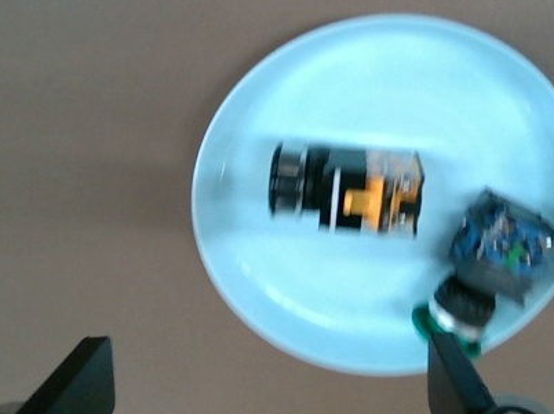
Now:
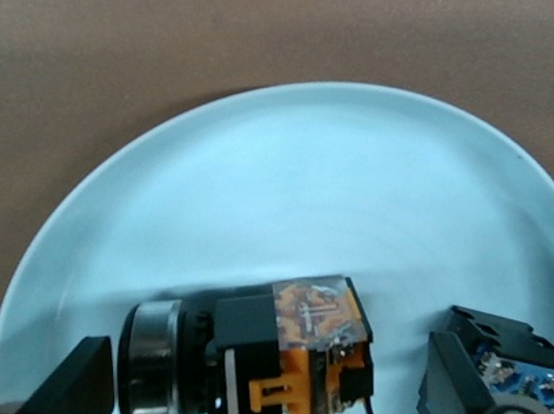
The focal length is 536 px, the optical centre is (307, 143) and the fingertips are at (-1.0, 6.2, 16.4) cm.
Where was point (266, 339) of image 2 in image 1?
[359, 167]
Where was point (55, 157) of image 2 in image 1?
[245, 45]
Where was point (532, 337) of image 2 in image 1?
[538, 216]
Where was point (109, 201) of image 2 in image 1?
[274, 77]
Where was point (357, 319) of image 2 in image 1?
[417, 171]
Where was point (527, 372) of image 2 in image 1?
[524, 228]
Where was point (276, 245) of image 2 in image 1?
[373, 121]
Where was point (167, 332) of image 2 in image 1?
[299, 161]
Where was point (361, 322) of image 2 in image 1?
[419, 172]
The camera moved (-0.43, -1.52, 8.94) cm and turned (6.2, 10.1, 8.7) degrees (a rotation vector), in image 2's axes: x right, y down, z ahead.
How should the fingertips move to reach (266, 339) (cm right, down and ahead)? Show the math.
Same point in image 1: (359, 167)
Lens distortion: small
Without the rotation = (359, 167) rotated by (-6.2, -10.1, -8.7) degrees = (272, 224)
Shift in y = 224 - 339 = -115 px
Pixels from centre = 224 - 143 = 81 px
Depth = (focal length * move down - pixels from centre * move ahead) / shift = (536 * (-1.52) - 81 * 8.94) / (-115) = (-814.72 - 724.14) / (-115) = -1538.86 / (-115) = 13.4 cm
Right of the camera = (x - centre x) * depth / focal length = (266 - 307) * 13.4 / 536 = -1.0 cm
Down from the camera = (y - centre y) * depth / focal length = (339 - 143) * 13.4 / 536 = 4.9 cm
From the fingertips = (right, down, depth) - fingertips = (-1.0, 4.9, 13.4) - (-1.0, 6.2, 16.4) = (0.0, -1.3, -3.0) cm
If I closed now, would that point be between the fingertips? maybe
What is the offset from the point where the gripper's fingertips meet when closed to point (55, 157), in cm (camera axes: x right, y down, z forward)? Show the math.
Same point in image 1: (245, 45)
Lens distortion: small
Without the rotation = (245, 45) rotated by (-6.2, -10.1, -8.7) degrees = (138, 119)
Shift in x = 138 - 55 = 83 px
Pixels from centre = 138 - 307 = -169 px
Depth = (focal length * move right - pixels from centre * move ahead) / shift = (536 * (-0.43) - (-169) * 8.94) / 83 = (-230.48 - (-1510.86)) / 83 = 1280.38 / 83 = 15.4 cm
Right of the camera = (x - centre x) * depth / focal length = (55 - 307) * 15.4 / 536 = -7.2 cm
Down from the camera = (y - centre y) * depth / focal length = (157 - 143) * 15.4 / 536 = 0.4 cm
From the fingertips = (right, down, depth) - fingertips = (-7.2, 0.4, 15.4) - (-1.0, 6.2, 16.4) = (-6.2, -5.8, -1.0) cm
If I closed now, would that point be between the fingertips? no
